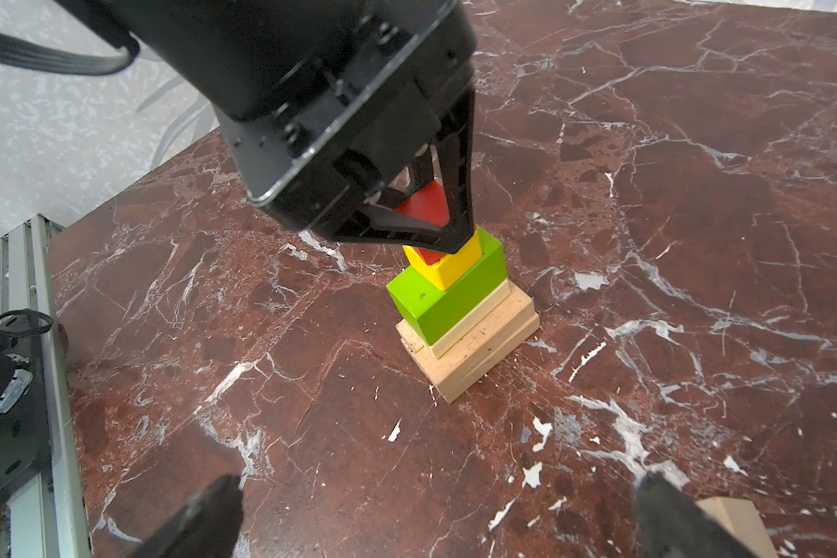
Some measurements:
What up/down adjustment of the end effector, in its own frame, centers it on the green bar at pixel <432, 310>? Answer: Down 0.9 inches.
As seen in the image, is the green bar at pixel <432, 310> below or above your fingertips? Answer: Above.
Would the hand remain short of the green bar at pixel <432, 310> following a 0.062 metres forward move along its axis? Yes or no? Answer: Yes.
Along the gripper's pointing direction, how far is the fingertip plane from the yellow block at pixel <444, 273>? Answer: 4.4 inches.
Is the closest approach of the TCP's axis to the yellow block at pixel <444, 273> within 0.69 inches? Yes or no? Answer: Yes.
